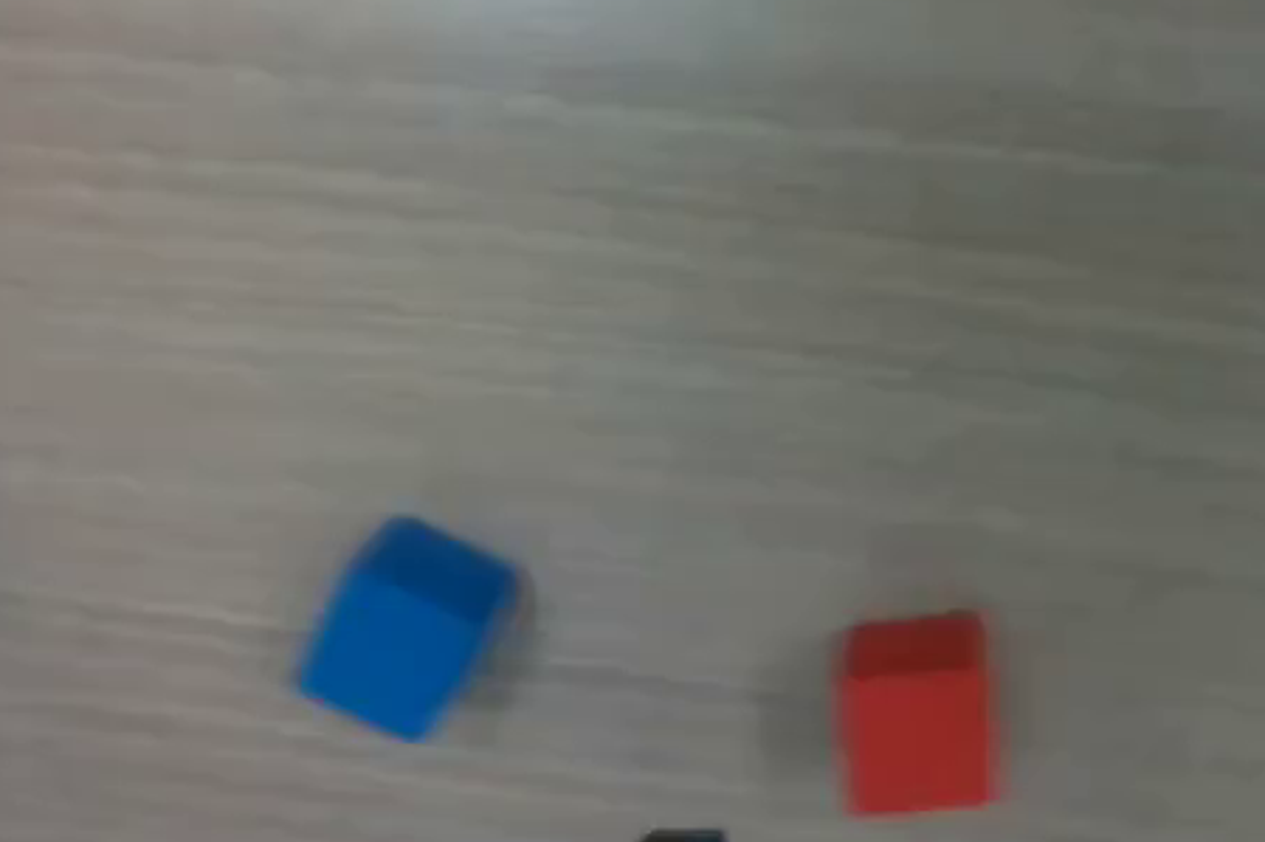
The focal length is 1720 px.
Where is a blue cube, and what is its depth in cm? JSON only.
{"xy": [418, 609], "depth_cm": 29.1}
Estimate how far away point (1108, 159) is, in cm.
29.8
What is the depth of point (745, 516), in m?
0.314
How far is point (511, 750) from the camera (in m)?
0.325
